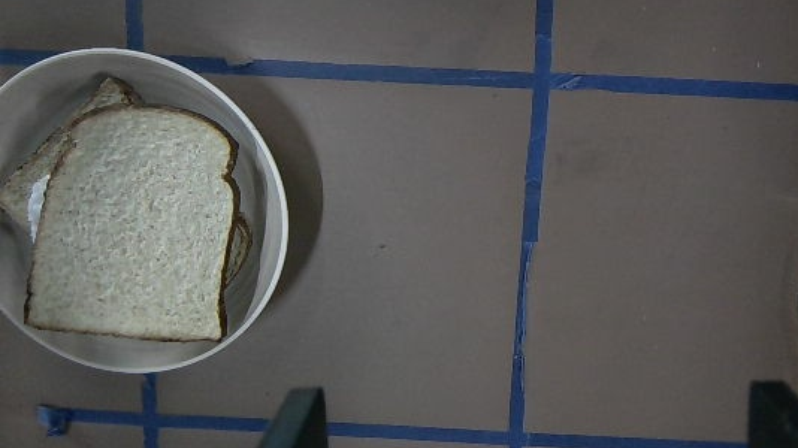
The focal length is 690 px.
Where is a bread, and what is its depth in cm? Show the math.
Position in the image: (141, 206)
Endpoints: (122, 335), (149, 106)
Size in pixels = √((149 - 122)² + (335 - 106)²) = 231 px
Real size ≈ 13.2 cm
Distance = focal length · real size / size in pixels = 690 · 13.2 / 231 = 39.4 cm
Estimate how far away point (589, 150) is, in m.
0.423
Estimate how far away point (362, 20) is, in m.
0.410
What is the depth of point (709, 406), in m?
0.453
